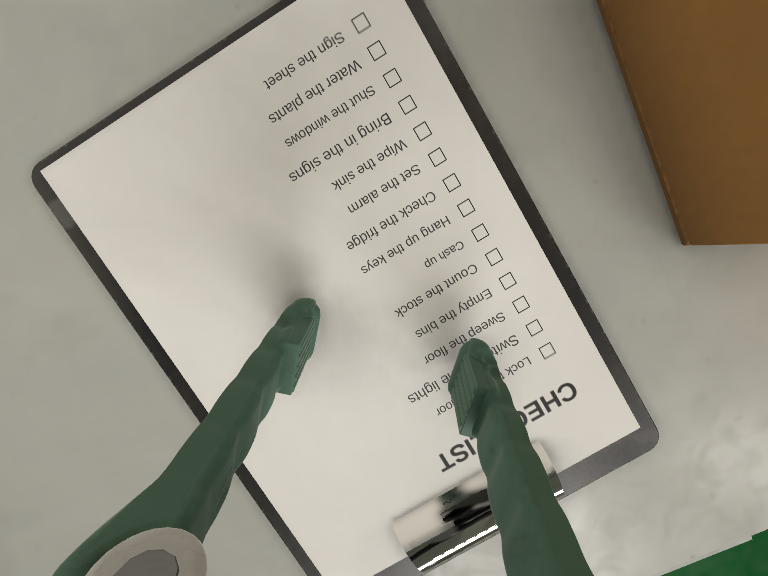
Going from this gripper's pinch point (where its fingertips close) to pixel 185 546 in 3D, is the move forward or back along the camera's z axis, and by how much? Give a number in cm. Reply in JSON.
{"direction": "back", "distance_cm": 11.5}

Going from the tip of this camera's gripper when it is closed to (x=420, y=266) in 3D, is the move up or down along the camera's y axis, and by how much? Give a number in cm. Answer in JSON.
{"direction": "up", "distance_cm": 4.3}

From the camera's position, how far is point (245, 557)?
21.1cm

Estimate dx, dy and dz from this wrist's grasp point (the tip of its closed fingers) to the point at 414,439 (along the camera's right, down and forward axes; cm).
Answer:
(1.7, 5.7, 2.4)

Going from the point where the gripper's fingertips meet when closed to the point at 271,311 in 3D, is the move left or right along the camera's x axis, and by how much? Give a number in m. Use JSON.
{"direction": "left", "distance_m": 0.064}

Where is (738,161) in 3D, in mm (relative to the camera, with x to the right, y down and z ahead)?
(152, -54, 145)

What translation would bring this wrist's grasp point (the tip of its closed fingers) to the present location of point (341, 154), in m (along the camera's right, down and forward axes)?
(-0.024, -0.102, 0.006)

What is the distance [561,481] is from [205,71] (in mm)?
304

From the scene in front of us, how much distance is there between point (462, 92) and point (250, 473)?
246 mm

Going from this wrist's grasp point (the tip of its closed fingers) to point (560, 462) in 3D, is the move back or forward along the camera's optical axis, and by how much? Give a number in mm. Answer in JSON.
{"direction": "forward", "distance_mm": 26}

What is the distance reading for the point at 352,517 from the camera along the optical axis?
0.203 metres

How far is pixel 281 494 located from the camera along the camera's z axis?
0.660 ft

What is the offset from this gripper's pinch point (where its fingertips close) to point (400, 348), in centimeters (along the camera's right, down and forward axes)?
(0.8, 0.3, 1.8)

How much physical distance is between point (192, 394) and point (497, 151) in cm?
21.9

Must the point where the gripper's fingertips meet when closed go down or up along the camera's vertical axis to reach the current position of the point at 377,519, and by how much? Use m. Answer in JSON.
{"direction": "down", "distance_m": 0.108}

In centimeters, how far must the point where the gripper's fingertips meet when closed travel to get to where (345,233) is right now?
6.6

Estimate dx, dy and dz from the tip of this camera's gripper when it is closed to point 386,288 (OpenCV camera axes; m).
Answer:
(0.000, -0.031, 0.014)

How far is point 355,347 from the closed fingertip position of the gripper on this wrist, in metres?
0.025

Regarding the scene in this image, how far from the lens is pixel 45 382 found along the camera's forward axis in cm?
19.8

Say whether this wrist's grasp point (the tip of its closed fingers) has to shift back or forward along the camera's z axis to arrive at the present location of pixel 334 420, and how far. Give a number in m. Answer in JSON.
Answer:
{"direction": "forward", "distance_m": 0.022}
